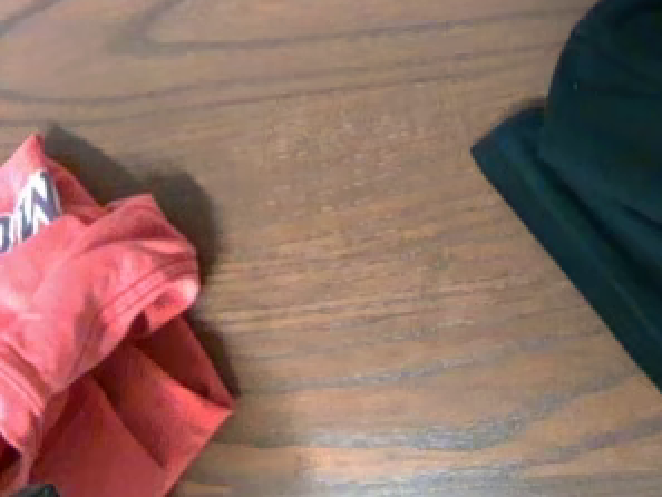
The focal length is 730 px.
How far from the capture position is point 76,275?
12.62 inches

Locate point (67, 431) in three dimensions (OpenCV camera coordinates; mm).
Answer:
(-119, 84, 339)

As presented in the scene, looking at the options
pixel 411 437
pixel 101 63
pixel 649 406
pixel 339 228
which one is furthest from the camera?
pixel 101 63

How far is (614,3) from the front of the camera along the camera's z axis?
325 mm

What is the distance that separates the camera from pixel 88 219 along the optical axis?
34.3 cm

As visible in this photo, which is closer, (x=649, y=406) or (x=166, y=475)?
(x=649, y=406)

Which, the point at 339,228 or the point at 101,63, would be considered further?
the point at 101,63

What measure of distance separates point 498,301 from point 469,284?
0.052 feet

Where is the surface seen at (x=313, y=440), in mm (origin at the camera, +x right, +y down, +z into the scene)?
(-8, 93, 348)

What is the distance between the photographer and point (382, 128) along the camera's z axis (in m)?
0.362

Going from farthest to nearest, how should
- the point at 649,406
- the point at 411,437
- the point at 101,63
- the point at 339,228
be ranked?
the point at 101,63
the point at 339,228
the point at 411,437
the point at 649,406

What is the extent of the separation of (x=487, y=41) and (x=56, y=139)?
0.243 meters

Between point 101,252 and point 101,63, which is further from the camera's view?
point 101,63

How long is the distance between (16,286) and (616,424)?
27.1 centimetres

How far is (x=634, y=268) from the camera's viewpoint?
0.301 m

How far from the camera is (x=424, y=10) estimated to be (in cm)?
36.6

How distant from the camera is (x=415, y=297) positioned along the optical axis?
0.343 meters

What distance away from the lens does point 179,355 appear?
363 millimetres

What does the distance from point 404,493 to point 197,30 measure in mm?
266

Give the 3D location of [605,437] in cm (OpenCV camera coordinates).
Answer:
(12.1, 8.4, 30.6)

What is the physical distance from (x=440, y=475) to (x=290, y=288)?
0.380 ft

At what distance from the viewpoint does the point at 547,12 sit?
346 millimetres

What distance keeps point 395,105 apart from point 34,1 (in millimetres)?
231
